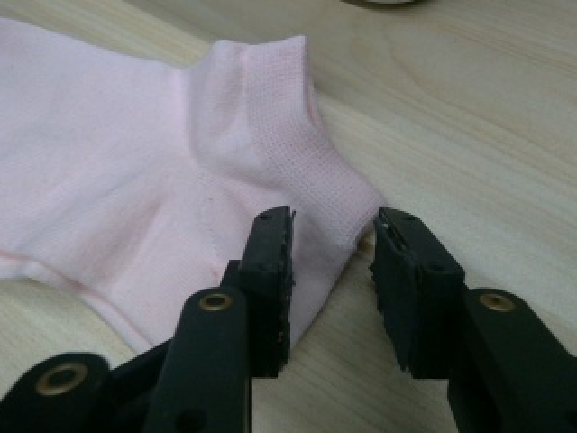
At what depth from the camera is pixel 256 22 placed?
0.153 metres

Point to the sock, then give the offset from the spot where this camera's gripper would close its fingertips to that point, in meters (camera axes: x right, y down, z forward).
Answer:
[100, 197], offset (-0.069, -0.012, 0.008)

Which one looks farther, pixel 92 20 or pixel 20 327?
pixel 92 20

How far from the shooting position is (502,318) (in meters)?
0.063

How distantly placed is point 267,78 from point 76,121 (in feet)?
0.226

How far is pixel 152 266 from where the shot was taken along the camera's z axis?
11.4cm

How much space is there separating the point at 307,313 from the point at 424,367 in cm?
4.1

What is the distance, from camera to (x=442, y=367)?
0.239ft

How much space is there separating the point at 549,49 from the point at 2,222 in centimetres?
18.8

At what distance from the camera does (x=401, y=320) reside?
0.077 meters

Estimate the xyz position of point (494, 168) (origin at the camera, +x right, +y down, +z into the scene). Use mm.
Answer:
(64, -15, 119)

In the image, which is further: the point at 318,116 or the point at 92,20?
the point at 92,20

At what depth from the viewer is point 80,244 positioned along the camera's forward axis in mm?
113

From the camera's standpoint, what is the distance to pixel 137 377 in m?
0.063

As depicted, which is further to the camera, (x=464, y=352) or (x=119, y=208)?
(x=119, y=208)

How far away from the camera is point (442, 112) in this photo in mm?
129

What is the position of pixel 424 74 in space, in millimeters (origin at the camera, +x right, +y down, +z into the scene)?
(47, -49, 135)

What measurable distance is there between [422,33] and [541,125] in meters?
0.053
